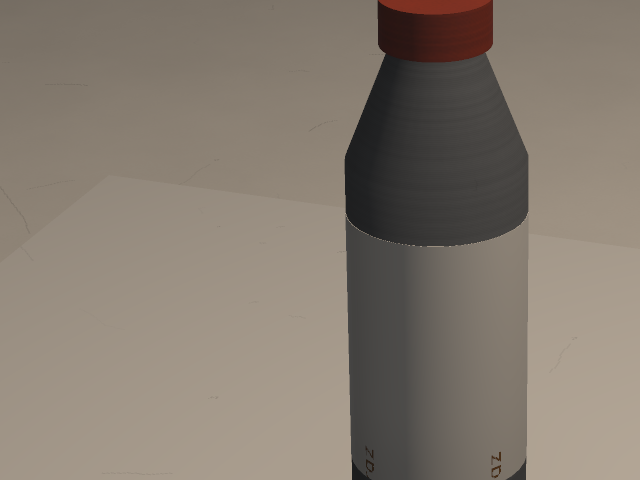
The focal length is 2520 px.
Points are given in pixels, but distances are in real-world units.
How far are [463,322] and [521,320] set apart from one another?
2.2 cm

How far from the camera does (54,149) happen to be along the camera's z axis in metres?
0.969

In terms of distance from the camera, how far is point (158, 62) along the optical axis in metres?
1.056

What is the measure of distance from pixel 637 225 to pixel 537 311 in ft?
0.272

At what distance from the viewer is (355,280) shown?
675 millimetres

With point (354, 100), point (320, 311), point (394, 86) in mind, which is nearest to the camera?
point (394, 86)

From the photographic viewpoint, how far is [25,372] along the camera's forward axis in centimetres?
79.2

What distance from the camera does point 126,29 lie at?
1.095 meters

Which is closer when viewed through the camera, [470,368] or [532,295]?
[470,368]

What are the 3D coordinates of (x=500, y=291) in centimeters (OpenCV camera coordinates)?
(4.8, 1.4, 66.7)

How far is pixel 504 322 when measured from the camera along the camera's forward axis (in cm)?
67.2

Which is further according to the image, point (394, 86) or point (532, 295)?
point (532, 295)

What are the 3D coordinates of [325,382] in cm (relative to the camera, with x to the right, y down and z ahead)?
(0.2, 4.4, 78.1)

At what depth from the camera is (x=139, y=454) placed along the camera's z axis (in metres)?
0.742

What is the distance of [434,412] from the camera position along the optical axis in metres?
0.675

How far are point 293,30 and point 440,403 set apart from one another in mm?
438

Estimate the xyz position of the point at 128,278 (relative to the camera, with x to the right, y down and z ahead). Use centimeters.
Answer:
(-6.5, 1.3, 85.5)

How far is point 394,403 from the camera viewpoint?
2.224 feet

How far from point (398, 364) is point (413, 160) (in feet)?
0.191

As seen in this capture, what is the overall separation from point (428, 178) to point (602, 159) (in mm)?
307

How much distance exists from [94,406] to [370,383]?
0.122 m

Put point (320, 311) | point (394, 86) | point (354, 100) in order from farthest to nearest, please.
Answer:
point (354, 100) > point (320, 311) > point (394, 86)
